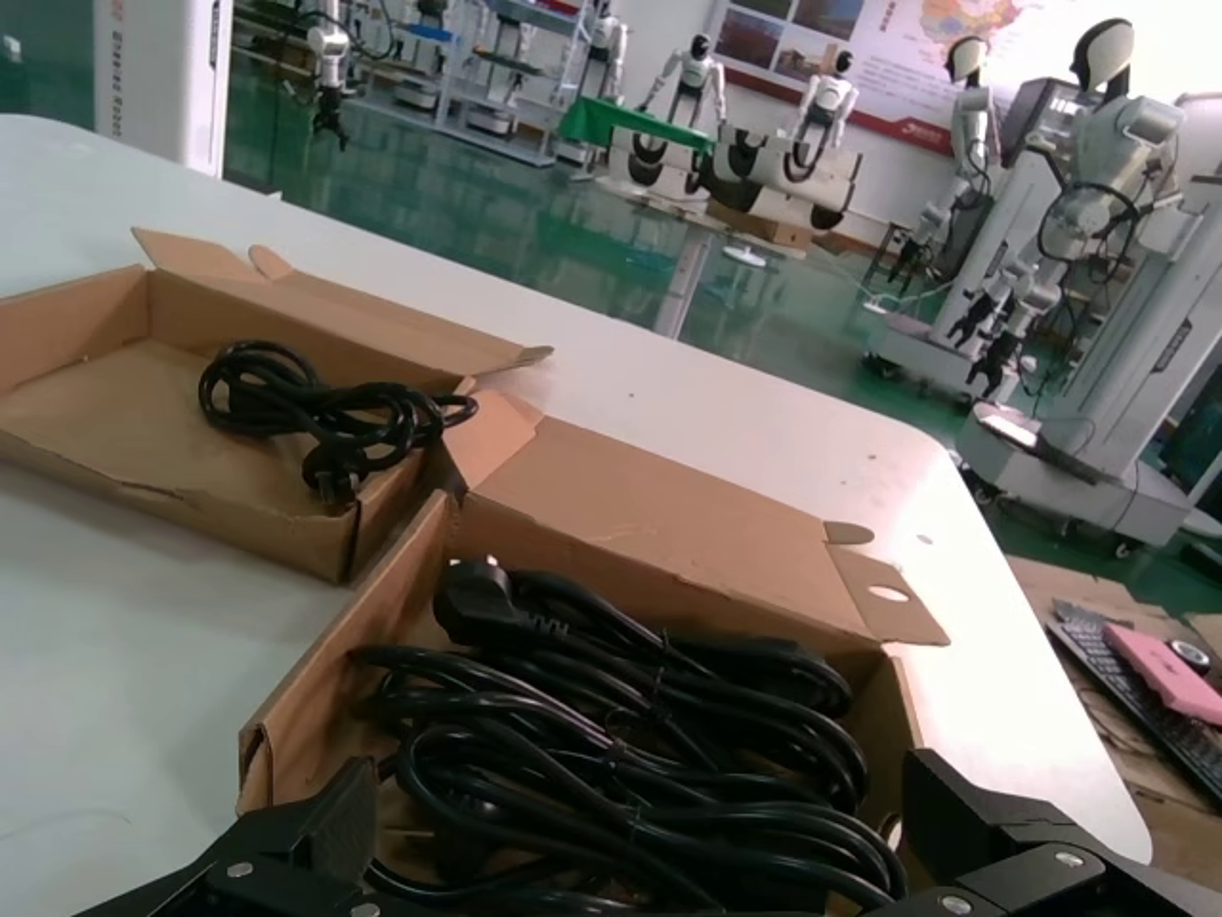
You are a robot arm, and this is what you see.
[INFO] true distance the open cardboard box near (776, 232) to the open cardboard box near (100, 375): 56.6 in
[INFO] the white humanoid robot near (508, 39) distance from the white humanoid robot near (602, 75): 22.1 in
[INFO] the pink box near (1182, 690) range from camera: 43.2 in
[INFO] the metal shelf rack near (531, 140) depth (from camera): 178.4 in
